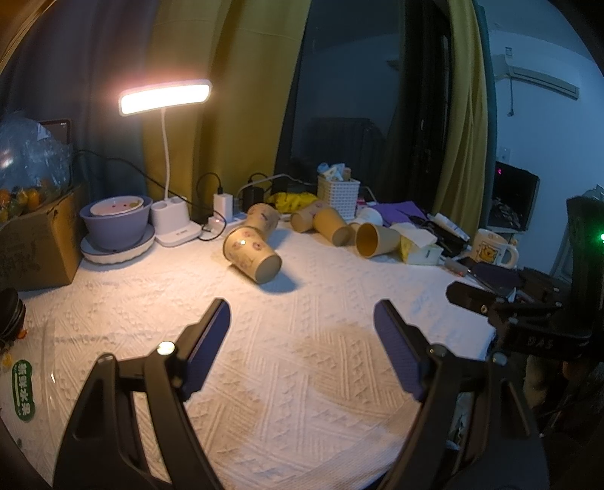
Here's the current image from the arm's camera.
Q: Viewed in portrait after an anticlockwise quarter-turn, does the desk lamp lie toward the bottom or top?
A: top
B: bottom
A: B
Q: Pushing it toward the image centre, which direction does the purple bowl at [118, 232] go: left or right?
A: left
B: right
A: B
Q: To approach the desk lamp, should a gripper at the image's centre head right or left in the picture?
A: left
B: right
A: A
